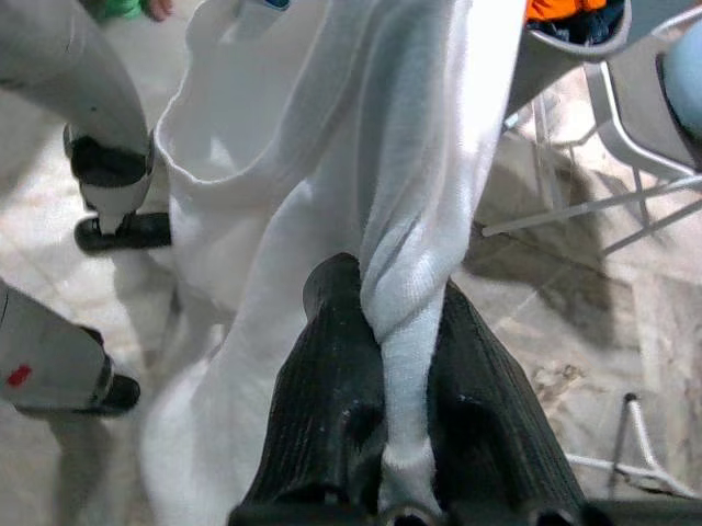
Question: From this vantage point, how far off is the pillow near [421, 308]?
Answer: I can't tell, because I don't see any pillow.

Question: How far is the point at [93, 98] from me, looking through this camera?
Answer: Around 40.4 centimeters.

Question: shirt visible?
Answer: Yep.

